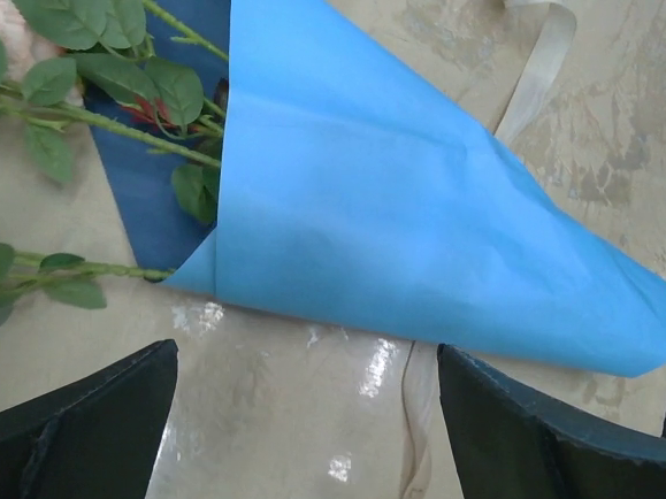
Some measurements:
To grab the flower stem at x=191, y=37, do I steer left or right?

Left!

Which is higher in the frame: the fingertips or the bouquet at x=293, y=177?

The bouquet at x=293, y=177 is higher in the frame.

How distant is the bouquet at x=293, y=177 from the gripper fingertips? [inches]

I'd put it at 4.0 inches.

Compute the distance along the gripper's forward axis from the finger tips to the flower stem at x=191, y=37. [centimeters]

Approximately 20.3 centimeters.

